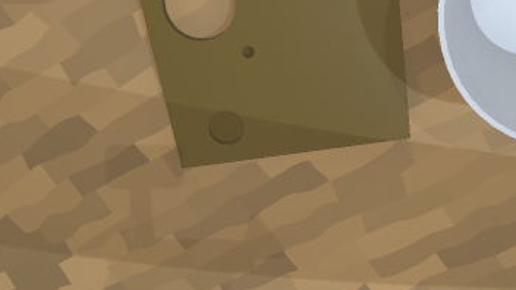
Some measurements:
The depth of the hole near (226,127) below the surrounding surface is 0.6 centimeters.
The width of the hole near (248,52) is 0.9 centimeters.
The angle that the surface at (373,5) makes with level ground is 0°.
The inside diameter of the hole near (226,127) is 2.9 centimeters.
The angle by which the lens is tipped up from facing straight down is 22°.
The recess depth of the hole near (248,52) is 0.8 centimeters.
